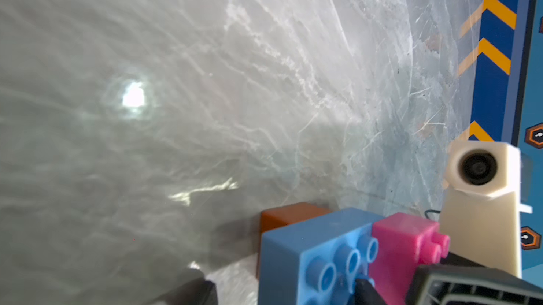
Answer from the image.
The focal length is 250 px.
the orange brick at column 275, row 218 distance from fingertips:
28 mm
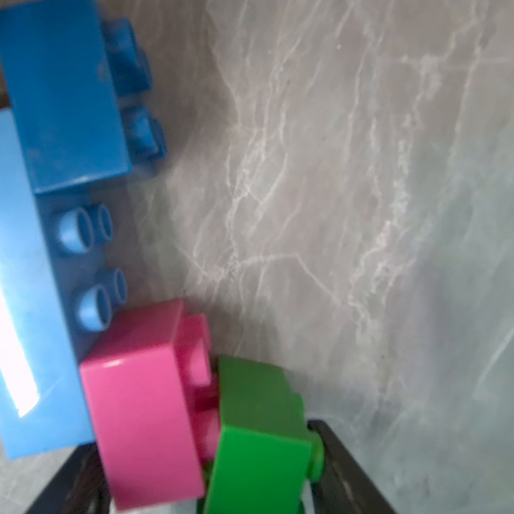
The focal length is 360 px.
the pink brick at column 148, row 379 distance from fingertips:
36 mm
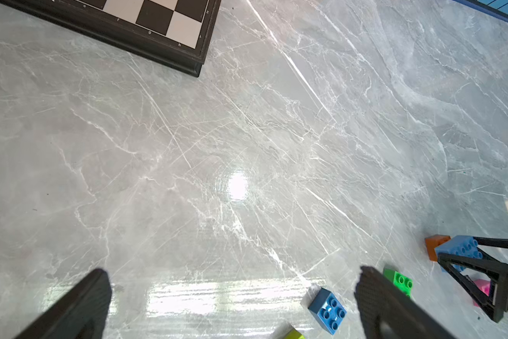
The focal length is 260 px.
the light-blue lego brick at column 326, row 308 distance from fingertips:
288 mm
